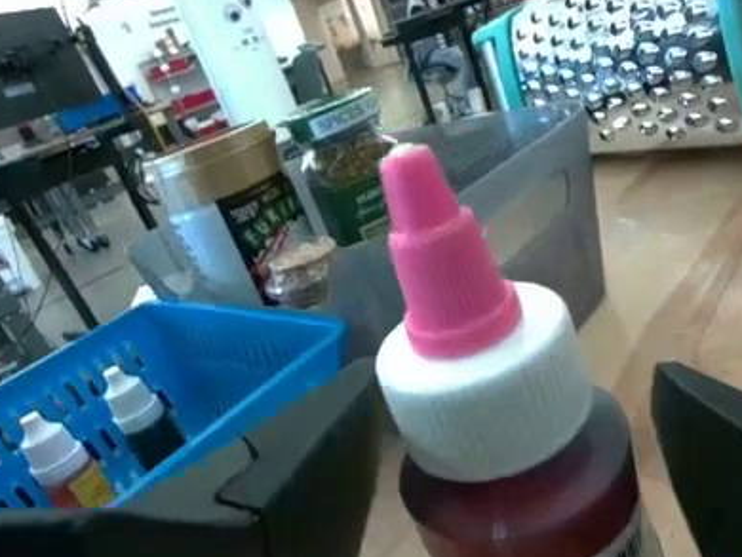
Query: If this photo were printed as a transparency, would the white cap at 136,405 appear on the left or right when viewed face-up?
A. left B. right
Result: A
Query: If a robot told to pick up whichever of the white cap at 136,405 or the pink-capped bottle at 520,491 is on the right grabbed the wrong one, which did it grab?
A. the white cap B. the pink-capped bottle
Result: A
